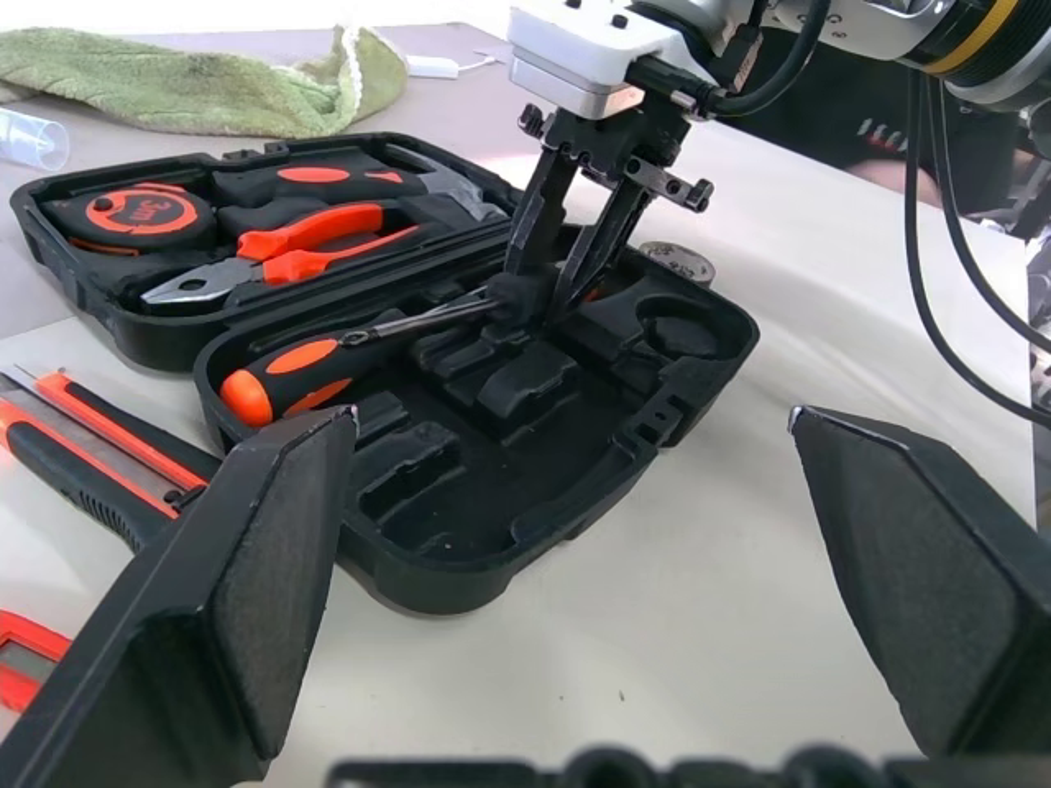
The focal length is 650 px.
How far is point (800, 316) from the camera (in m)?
0.39
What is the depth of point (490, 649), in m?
0.19
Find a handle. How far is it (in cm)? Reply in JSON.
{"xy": [301, 376], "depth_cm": 22.5}
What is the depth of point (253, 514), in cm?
6.6
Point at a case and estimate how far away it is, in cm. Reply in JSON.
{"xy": [504, 435], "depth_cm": 24.0}
